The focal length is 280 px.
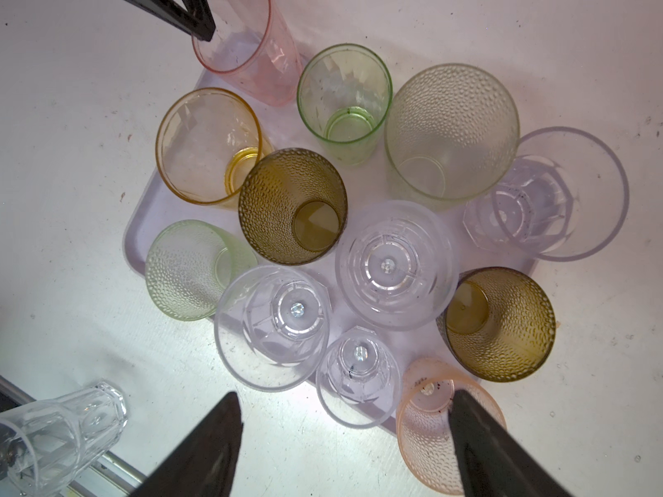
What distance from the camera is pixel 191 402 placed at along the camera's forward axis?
30.3cm

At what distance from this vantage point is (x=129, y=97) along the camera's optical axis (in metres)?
0.335

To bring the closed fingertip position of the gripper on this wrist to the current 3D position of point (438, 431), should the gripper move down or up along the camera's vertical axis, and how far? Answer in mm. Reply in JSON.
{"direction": "down", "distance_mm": 72}

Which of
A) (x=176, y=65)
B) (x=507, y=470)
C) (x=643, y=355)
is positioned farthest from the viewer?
(x=176, y=65)

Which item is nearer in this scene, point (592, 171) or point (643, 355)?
point (592, 171)

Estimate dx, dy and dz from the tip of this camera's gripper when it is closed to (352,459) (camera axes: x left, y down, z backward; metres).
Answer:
(-0.017, 0.145, -0.181)

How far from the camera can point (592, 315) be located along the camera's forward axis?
25.2cm

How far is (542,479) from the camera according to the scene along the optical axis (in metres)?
0.059

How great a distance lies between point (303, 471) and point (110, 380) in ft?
0.757

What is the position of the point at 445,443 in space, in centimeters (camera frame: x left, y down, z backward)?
(-8.4, 13.3, -20.0)

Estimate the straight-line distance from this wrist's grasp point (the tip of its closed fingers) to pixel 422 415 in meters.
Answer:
0.137

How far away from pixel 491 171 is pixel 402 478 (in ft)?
0.899

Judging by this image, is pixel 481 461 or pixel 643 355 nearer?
pixel 481 461

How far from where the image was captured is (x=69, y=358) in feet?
1.074

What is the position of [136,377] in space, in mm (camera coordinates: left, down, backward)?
(213, 132, -315)

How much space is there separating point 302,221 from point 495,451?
24.6 centimetres

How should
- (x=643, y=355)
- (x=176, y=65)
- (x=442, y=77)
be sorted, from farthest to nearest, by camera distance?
(x=176, y=65) → (x=643, y=355) → (x=442, y=77)

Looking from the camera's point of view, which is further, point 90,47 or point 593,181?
point 90,47

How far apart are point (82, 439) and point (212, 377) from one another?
113 millimetres

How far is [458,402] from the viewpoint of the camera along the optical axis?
0.296 ft

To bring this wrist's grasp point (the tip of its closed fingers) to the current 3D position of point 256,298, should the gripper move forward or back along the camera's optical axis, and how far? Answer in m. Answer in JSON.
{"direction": "forward", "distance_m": 0.128}

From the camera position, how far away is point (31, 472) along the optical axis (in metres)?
0.235

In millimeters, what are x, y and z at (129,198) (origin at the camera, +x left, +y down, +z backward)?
(229, -53, -328)

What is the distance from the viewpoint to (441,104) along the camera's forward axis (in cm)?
17.6

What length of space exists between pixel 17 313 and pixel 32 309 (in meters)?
0.021

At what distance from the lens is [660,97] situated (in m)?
0.257

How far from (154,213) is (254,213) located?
0.567 feet
